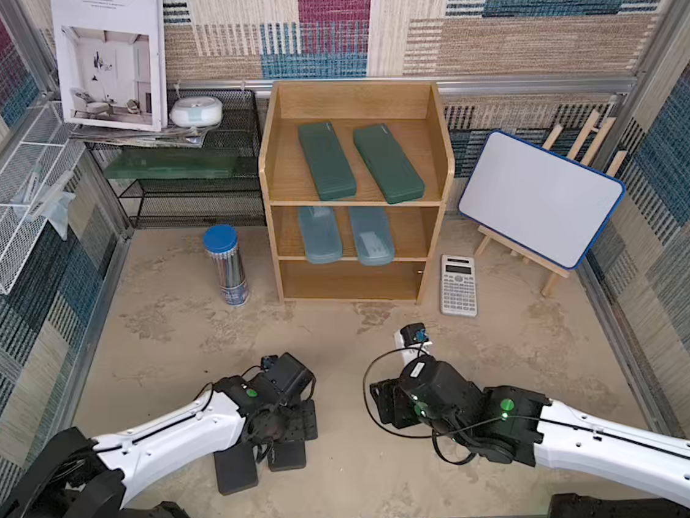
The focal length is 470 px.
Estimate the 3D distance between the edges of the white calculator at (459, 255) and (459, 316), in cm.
15.6
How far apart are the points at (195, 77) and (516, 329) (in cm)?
86.5
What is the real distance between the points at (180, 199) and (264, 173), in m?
0.518
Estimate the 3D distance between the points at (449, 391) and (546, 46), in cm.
74.3
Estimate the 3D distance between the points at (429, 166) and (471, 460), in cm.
51.3
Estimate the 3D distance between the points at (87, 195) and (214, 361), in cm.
51.7
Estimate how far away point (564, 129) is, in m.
0.958
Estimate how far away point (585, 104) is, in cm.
102.5
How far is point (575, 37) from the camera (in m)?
0.908
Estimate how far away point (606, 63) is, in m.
0.950
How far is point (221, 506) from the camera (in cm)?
80.6
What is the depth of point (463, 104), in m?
1.022
